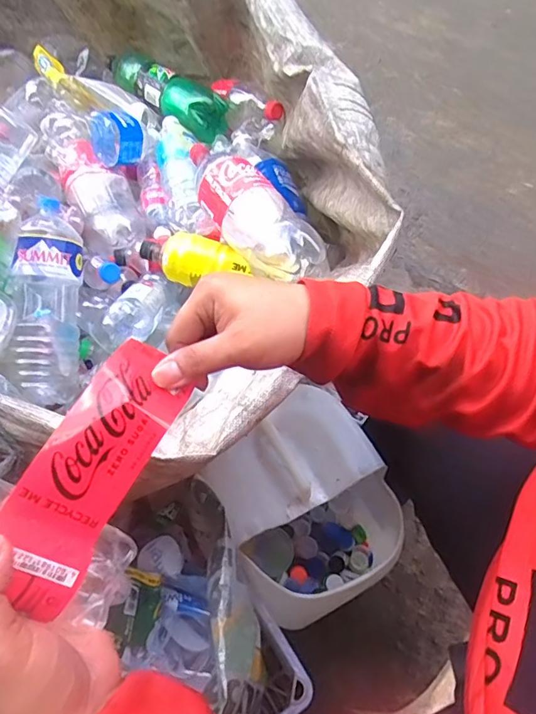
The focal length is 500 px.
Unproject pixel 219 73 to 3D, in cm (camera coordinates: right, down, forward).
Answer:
(-9.3, -55.2, 96.6)

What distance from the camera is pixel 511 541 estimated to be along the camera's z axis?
0.946 ft

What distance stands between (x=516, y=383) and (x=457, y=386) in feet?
0.11

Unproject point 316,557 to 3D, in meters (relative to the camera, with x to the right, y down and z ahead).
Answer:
(0.091, 0.374, 0.925)

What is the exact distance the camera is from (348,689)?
0.83 metres

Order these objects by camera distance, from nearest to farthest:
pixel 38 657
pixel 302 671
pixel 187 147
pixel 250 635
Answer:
1. pixel 38 657
2. pixel 250 635
3. pixel 302 671
4. pixel 187 147

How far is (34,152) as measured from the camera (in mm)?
843

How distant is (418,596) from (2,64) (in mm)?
1221

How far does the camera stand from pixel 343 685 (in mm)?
830

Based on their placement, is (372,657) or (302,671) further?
(372,657)

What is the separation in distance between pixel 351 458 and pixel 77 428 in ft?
1.61

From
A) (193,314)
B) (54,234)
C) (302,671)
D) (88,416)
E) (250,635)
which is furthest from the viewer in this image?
(54,234)

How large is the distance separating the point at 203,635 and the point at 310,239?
510 mm

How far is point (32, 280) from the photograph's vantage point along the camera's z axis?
0.74 metres

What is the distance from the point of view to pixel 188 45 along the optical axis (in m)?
0.94

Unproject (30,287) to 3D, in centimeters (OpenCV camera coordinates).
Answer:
(-35.4, -10.4, 74.0)

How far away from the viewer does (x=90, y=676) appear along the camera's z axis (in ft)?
0.76

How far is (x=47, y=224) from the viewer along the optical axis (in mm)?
718

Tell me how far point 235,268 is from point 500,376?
1.610ft

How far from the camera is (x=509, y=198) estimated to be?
1.52 metres

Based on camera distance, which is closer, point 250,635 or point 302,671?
point 250,635

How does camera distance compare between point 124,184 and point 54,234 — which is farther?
point 124,184

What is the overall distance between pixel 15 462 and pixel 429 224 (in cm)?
137.6
